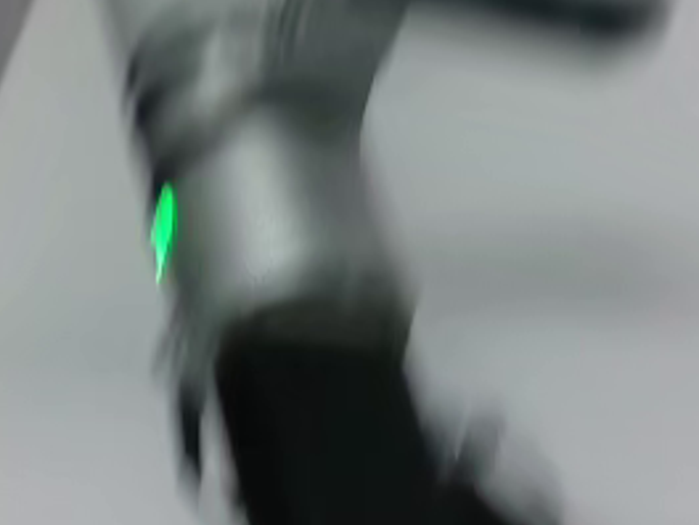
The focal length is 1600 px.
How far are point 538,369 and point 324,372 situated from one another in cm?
20.6

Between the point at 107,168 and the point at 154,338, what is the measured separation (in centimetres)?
9.5

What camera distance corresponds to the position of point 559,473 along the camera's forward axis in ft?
1.728

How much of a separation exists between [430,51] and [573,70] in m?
0.061

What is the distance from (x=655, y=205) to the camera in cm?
62.6

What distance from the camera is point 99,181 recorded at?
61.9cm

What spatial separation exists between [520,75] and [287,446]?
1.179 ft

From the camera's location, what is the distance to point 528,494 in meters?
0.519

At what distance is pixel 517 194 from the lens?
626mm

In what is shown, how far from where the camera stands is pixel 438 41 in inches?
27.45

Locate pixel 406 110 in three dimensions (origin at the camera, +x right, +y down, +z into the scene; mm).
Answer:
(23, -63, 660)

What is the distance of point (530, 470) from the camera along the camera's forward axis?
0.526 m

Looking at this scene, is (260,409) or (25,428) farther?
(25,428)

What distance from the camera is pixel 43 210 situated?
60.4 cm

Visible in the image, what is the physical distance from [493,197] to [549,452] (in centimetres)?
12.7

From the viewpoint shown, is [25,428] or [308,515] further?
[25,428]

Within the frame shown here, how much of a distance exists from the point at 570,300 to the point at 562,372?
0.117ft

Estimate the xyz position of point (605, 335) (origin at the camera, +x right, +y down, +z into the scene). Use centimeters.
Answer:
(9.0, 2.6, 57.3)

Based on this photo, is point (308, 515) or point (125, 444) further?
point (125, 444)

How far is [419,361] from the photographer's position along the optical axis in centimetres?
55.8

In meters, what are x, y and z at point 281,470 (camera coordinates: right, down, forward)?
(-0.015, 0.046, 0.353)
